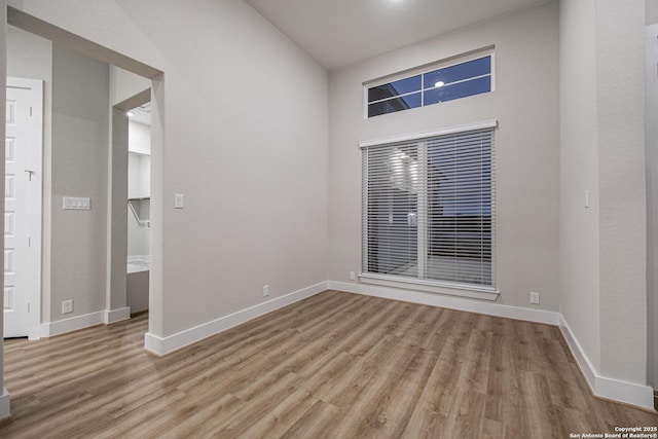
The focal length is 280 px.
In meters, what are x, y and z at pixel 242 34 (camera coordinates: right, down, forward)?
(-0.94, -2.00, 3.01)

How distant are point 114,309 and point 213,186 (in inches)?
72.8

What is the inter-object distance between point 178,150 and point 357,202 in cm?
255

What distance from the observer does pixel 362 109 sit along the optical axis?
4.20 meters

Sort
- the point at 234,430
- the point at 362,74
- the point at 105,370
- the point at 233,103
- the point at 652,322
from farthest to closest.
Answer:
the point at 362,74, the point at 233,103, the point at 105,370, the point at 652,322, the point at 234,430

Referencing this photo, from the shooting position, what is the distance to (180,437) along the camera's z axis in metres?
1.41

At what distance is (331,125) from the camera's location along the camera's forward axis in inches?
177

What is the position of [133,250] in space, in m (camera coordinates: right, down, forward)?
(-3.41, 0.54, 4.86)

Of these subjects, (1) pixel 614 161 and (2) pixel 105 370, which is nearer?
(1) pixel 614 161

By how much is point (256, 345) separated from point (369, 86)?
3825mm

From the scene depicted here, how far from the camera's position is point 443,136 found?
140 inches

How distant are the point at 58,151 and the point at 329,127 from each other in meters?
3.32

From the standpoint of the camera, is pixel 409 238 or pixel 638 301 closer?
pixel 638 301

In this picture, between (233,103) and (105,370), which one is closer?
(105,370)

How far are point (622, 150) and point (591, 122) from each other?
11.3 inches

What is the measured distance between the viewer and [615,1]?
1692 millimetres

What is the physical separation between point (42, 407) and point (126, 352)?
0.71 m

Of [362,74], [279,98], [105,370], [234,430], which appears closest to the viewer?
[234,430]

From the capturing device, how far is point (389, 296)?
395 cm

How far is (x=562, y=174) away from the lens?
2.78m

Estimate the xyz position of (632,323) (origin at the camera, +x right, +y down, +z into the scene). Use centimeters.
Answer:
(181, 62, 166)

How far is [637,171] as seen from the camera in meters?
1.65

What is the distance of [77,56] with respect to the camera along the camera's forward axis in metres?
2.91
